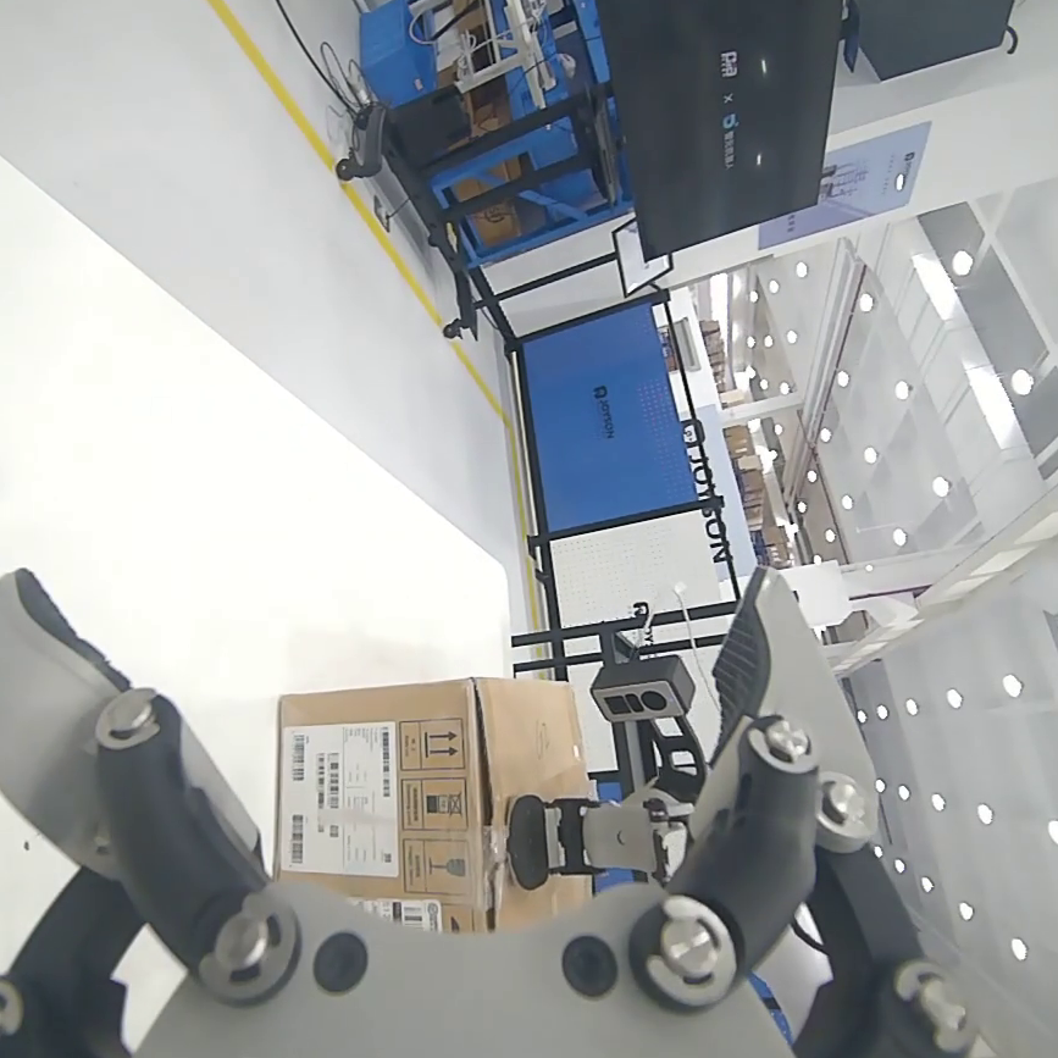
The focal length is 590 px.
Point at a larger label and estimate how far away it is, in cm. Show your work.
Location: (337, 770)
Opposite edges: (339, 725), (339, 874)
Size in pixels = 874 - 725 = 149 px
Physical size ~ 9.8 cm
Distance = focal length * physical size / size in pixels = 590 * 9.8 / 149 = 38.8 cm
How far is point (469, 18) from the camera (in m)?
2.777
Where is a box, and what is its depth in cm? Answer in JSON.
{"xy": [402, 784], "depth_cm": 38.8}
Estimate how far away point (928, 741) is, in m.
5.410
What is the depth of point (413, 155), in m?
2.480
